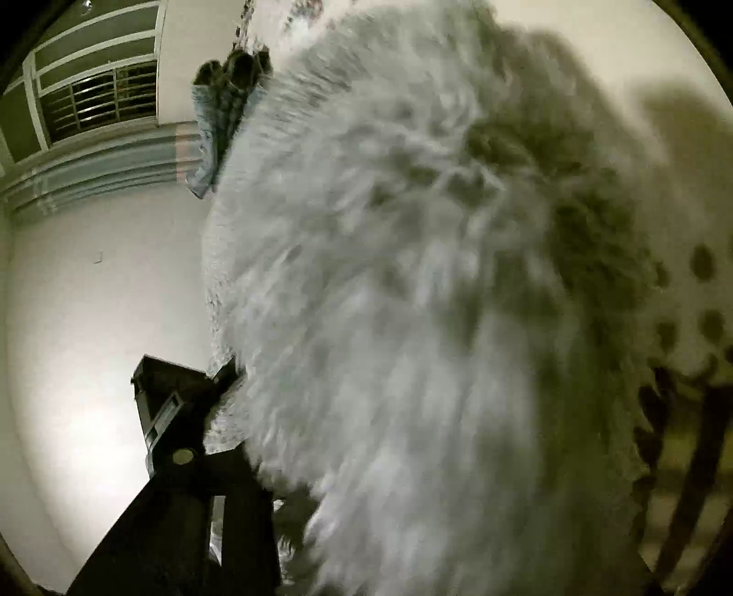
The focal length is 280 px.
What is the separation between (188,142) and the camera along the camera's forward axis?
1.512 metres

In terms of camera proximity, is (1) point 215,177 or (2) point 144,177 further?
(2) point 144,177

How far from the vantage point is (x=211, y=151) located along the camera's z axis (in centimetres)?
43.6

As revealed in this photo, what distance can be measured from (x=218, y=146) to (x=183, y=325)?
67.57 inches

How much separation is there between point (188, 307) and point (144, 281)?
437mm

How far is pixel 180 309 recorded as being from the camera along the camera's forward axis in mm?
1759

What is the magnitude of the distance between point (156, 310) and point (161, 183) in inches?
42.83

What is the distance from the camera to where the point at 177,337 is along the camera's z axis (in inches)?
66.53

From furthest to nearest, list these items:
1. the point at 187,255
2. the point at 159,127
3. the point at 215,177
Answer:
the point at 187,255
the point at 159,127
the point at 215,177

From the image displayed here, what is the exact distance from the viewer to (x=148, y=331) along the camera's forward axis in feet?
5.220

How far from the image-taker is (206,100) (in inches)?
12.92

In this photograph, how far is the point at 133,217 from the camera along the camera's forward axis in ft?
5.495

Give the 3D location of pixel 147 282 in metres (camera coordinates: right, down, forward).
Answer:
(-1.638, -0.187, 1.672)

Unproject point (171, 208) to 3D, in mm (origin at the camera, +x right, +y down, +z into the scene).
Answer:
(-1634, -835, 1875)

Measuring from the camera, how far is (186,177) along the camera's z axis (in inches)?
72.41

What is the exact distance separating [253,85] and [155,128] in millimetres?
1844

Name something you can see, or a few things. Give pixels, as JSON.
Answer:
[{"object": "barred window", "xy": [96, 101]}]
